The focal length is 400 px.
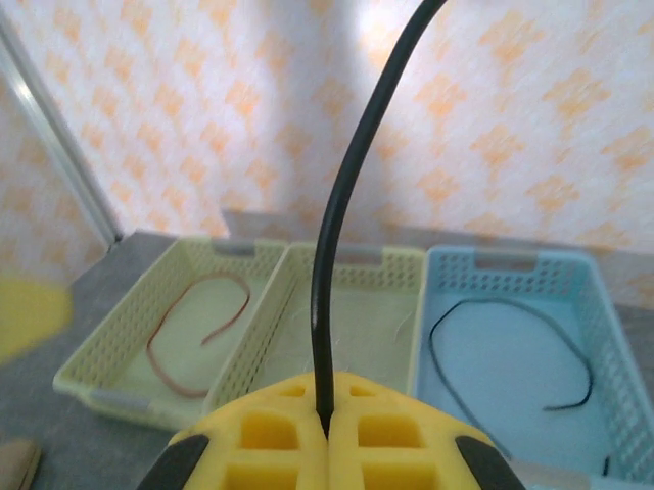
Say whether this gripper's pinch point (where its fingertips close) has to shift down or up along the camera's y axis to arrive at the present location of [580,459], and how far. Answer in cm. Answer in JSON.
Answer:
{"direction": "down", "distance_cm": 18.5}

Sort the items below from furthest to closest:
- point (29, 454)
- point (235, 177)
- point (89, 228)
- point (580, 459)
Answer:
1. point (89, 228)
2. point (235, 177)
3. point (29, 454)
4. point (580, 459)

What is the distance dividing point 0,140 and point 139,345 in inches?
17.89

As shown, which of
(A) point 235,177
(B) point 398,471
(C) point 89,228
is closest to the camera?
(B) point 398,471

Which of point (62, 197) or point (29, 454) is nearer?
point (29, 454)

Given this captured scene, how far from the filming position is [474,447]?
0.197 feet

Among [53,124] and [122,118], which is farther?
[53,124]

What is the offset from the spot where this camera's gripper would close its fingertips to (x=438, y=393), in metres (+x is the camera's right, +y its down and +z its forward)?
(0.129, 0.147, 0.383)

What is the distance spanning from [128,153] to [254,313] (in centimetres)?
45.4

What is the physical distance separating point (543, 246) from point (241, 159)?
1.561 ft

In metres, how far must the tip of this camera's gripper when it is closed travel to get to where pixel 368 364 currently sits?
0.446

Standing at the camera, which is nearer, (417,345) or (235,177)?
(417,345)

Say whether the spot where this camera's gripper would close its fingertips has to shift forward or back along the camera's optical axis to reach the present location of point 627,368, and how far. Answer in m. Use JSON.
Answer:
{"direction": "forward", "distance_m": 0.294}

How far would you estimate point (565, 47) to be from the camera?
0.408m

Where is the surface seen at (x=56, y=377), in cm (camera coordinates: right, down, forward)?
(-32.7, 16.2, 47.1)

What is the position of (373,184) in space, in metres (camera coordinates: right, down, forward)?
(0.063, -0.085, 0.592)

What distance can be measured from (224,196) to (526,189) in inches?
19.42

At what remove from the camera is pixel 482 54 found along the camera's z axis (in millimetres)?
439

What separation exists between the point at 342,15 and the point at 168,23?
26.2 cm

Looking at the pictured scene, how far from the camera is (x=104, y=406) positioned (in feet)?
1.604

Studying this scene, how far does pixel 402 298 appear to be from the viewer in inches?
23.73

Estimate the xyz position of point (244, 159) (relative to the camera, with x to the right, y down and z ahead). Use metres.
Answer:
(-0.142, -0.134, 0.655)

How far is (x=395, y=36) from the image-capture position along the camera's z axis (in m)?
0.461

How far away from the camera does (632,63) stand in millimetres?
396

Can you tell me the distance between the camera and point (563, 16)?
394mm

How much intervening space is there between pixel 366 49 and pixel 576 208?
331 millimetres

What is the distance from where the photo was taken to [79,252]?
2.785 feet
